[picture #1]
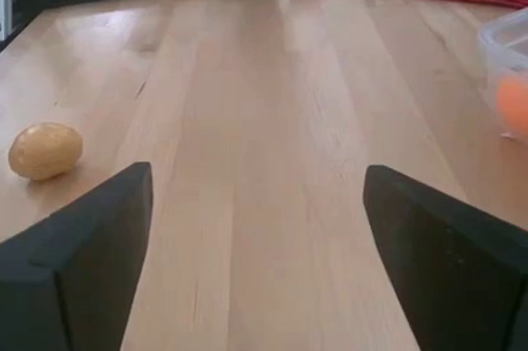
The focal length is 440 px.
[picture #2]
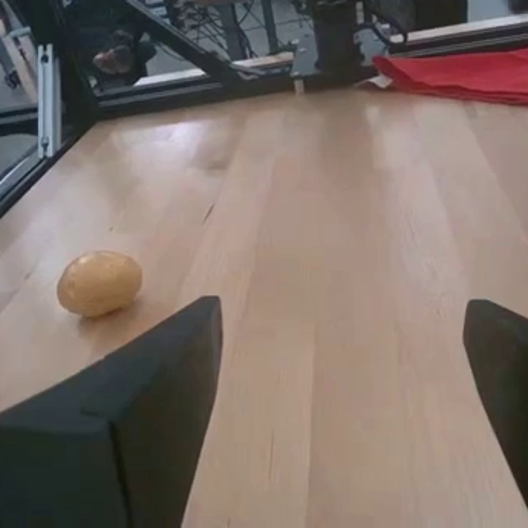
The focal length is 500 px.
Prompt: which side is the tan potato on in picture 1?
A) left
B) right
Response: A

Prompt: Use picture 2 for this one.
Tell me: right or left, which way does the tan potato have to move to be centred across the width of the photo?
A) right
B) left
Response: A

